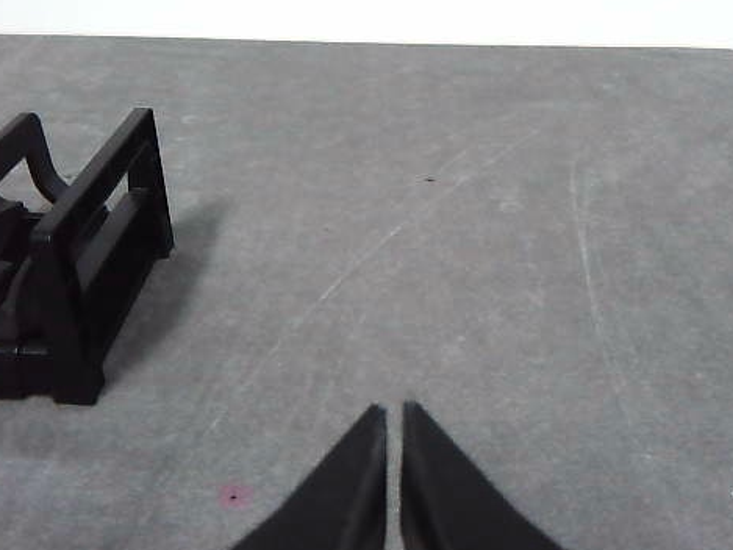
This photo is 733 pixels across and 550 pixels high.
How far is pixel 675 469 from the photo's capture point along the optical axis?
263 mm

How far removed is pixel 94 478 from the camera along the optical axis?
25.6cm

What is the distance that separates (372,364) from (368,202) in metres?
0.145

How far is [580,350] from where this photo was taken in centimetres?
31.8

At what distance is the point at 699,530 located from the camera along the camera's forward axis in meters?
0.242

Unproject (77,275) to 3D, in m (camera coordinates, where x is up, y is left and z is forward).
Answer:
(0.000, 0.106, 0.264)

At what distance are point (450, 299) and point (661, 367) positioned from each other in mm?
101

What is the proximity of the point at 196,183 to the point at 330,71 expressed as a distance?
23.1 cm

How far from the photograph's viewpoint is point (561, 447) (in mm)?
271

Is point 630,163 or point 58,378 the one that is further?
point 630,163

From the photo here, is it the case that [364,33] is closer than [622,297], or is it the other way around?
[622,297]

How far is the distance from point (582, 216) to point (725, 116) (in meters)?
0.231

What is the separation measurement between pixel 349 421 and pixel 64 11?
565 mm

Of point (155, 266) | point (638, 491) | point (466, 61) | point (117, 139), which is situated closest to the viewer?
point (638, 491)

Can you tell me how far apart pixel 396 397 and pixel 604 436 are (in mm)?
83

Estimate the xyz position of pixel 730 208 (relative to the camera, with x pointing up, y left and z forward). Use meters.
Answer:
(0.041, -0.226, 0.431)

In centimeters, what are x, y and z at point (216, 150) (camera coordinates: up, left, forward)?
(8.4, 10.1, 47.8)

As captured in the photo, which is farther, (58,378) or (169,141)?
(169,141)

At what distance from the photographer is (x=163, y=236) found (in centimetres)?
36.5

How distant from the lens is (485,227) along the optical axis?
405 mm

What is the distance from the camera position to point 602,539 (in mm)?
238

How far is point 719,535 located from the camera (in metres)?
0.240

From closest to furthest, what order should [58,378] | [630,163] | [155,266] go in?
[58,378] < [155,266] < [630,163]
